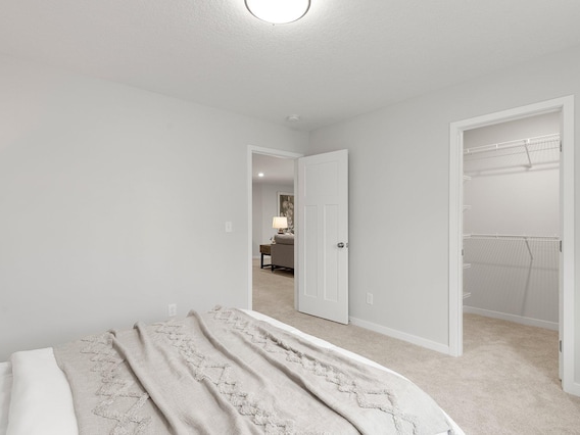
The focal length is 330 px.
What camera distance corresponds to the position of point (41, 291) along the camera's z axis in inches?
98.2

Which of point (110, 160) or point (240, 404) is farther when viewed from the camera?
point (110, 160)

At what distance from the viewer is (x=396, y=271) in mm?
3411

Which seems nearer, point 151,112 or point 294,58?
point 294,58

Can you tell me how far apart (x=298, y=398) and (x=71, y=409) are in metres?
0.77

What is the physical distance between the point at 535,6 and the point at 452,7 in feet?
1.53

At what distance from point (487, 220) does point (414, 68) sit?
2494mm

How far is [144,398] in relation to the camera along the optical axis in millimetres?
1161

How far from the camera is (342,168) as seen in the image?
12.5 ft

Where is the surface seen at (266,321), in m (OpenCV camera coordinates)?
(-0.15, 0.66, 2.11)

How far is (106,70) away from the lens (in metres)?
2.64

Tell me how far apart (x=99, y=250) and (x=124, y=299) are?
0.48 metres

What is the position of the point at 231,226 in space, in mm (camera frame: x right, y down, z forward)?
(-640, 95, 3604)

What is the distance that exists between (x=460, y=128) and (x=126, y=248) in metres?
3.13

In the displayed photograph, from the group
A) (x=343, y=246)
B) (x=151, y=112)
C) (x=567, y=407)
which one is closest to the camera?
(x=567, y=407)

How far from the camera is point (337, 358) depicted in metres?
1.46

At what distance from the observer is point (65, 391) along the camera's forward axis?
1228mm

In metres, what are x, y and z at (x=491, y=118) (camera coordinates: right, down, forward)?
(1.66, -0.81, 2.70)

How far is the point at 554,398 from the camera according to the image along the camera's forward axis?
2.20 meters

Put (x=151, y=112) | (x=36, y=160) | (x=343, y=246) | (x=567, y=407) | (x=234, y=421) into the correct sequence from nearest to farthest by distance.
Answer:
(x=234, y=421), (x=567, y=407), (x=36, y=160), (x=151, y=112), (x=343, y=246)

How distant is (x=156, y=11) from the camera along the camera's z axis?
1905 mm

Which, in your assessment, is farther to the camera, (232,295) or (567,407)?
(232,295)

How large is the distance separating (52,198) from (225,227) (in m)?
1.53
